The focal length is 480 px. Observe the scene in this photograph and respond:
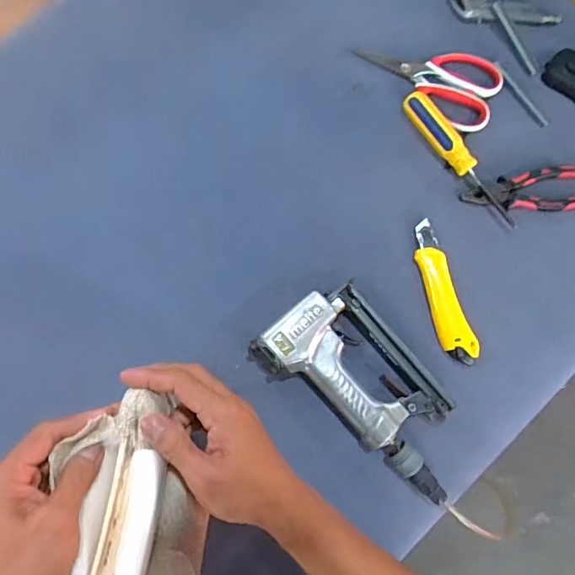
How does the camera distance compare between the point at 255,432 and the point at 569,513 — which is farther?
the point at 569,513

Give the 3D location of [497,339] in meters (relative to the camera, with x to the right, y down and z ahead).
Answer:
(0.239, 0.059, 0.549)

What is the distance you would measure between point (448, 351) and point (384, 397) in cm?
9.0

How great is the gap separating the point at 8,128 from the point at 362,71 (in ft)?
1.437

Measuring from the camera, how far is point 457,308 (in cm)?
53.6

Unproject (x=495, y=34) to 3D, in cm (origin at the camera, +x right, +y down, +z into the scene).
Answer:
(26.4, -32.2, 61.4)

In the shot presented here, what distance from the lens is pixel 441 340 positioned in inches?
21.26

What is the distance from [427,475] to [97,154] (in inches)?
20.70

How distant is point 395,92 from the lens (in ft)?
1.926

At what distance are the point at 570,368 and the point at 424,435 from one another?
0.652 feet

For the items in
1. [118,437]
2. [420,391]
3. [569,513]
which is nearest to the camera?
[118,437]

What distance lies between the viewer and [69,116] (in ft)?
1.920

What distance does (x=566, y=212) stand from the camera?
576mm

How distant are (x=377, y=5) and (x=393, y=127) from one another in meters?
0.186

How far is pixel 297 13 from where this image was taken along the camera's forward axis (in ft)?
2.061

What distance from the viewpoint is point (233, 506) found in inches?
12.80

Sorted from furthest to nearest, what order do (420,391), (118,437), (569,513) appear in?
(569,513)
(420,391)
(118,437)

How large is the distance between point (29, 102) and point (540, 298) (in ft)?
2.120

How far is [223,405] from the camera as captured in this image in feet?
1.133

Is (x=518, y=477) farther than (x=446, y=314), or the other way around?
(x=518, y=477)

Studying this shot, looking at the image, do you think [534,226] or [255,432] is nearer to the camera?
[255,432]

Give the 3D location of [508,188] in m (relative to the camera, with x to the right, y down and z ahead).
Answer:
(0.263, -0.118, 0.574)

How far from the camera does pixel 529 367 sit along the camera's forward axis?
21.89 inches
